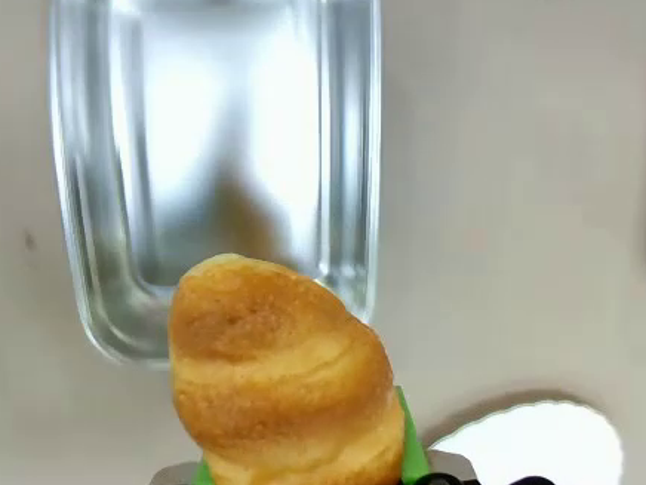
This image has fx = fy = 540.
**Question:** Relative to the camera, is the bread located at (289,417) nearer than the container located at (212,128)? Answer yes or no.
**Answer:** Yes.

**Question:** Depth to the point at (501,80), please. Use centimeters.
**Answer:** Approx. 27.3cm.

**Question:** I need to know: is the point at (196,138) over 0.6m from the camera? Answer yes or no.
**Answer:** No.

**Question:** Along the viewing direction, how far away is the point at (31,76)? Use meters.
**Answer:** Approx. 0.230m.

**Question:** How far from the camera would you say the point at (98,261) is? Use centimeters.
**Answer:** Approx. 24.0cm.

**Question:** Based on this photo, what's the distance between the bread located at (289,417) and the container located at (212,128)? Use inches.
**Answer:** Approx. 7.1in.

